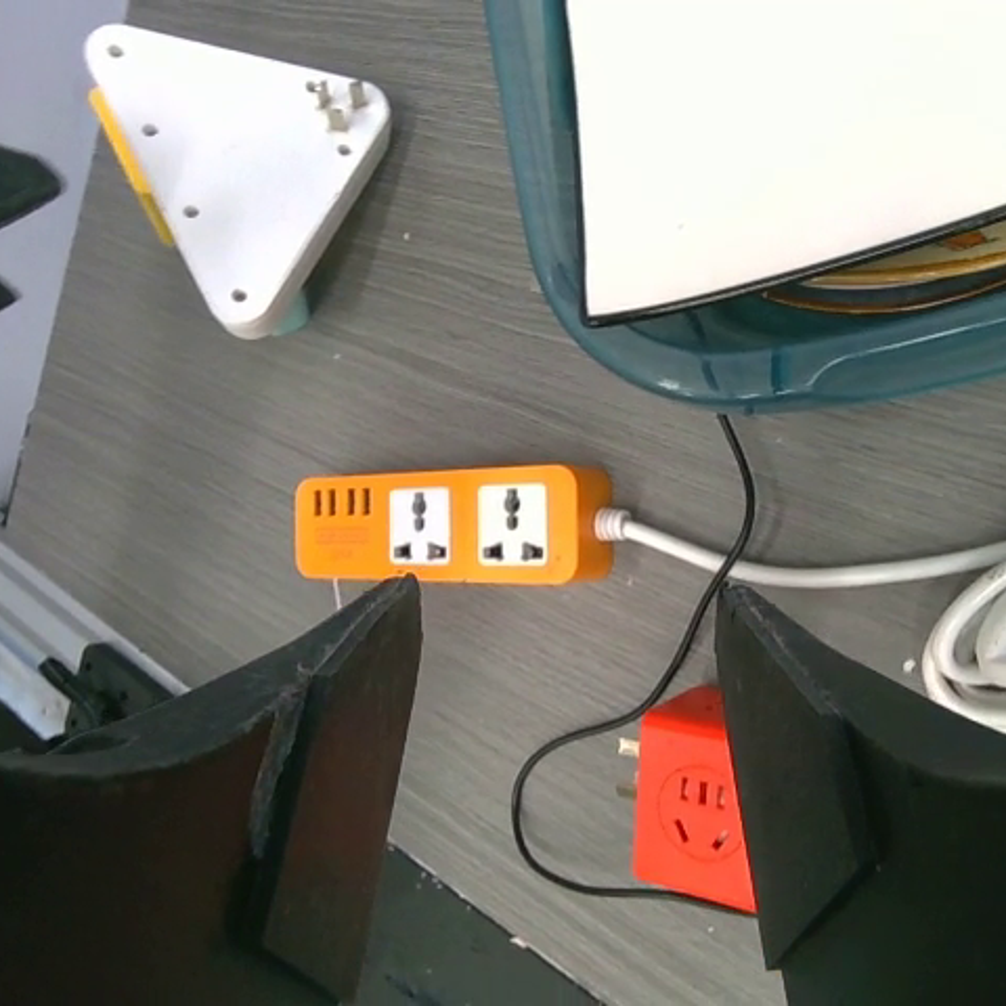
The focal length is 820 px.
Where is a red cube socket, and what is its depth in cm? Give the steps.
Location: (688, 818)
Endpoints: (664, 702), (694, 893)
Apparent size = √((694 - 664)² + (893 - 702)²) = 193 px
Physical size ≈ 6.2 cm
Depth = focal length · physical size / apparent size = 820 · 6.2 / 193 = 26.3 cm
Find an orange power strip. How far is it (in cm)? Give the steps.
Location: (464, 525)
Endpoints: (453, 470), (453, 581)
Apparent size = 581 - 470 = 111 px
Physical size ≈ 4.8 cm
Depth = focal length · physical size / apparent size = 820 · 4.8 / 111 = 35.5 cm
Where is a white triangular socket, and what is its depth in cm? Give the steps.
Location: (254, 147)
Endpoints: (194, 278), (245, 55)
Apparent size = √((245 - 194)² + (278 - 55)²) = 229 px
Physical size ≈ 11.0 cm
Depth = focal length · physical size / apparent size = 820 · 11.0 / 229 = 39.4 cm
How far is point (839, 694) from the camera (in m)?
0.091
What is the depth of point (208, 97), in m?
0.374
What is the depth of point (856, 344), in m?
0.227
